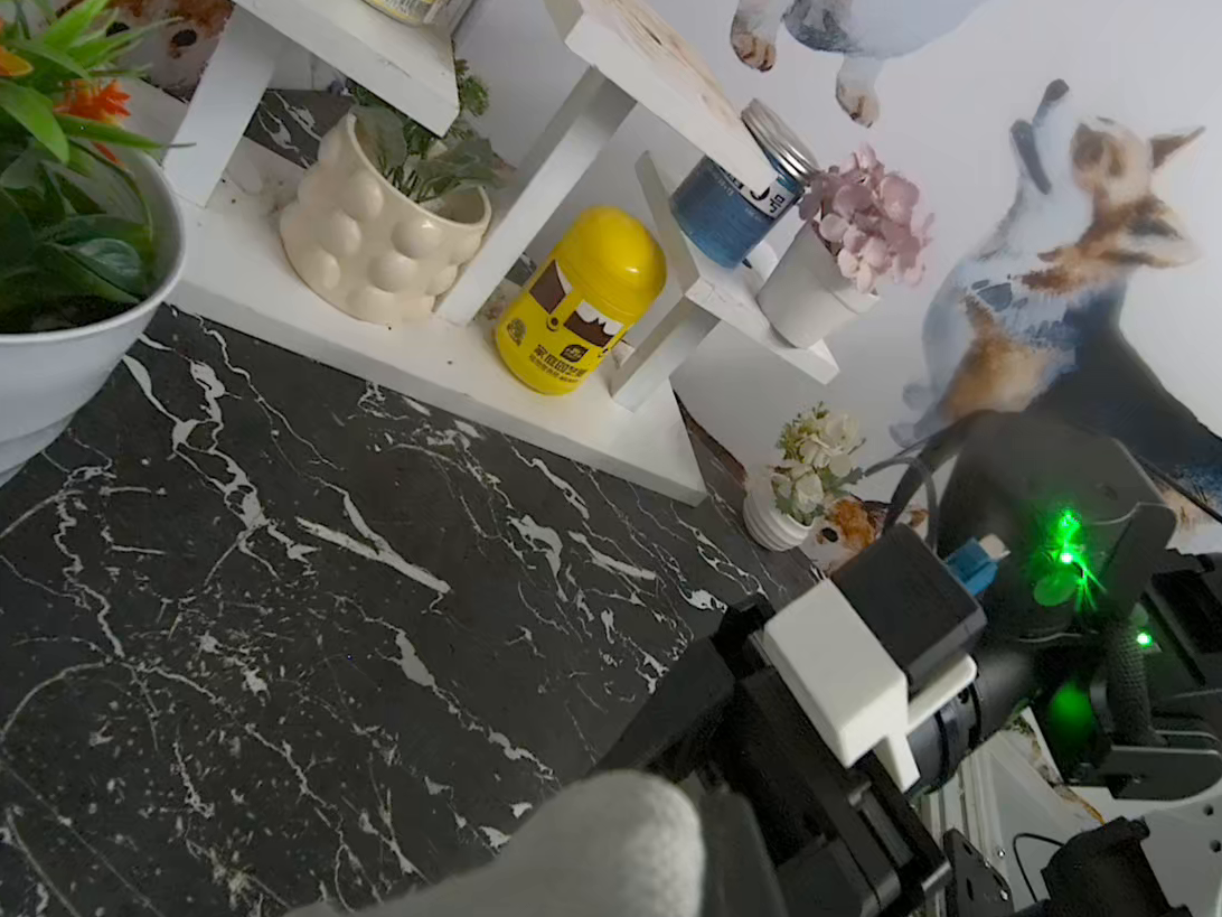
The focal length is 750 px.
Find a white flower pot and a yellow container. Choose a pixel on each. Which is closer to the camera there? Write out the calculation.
White flower pot: at (377, 248), depth ≈ 41.6 cm
Yellow container: at (593, 290), depth ≈ 48.5 cm
Depths: 41.6 < 48.5
Answer: white flower pot
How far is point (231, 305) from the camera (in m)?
0.389
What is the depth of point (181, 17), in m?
0.479
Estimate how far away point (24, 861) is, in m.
0.218
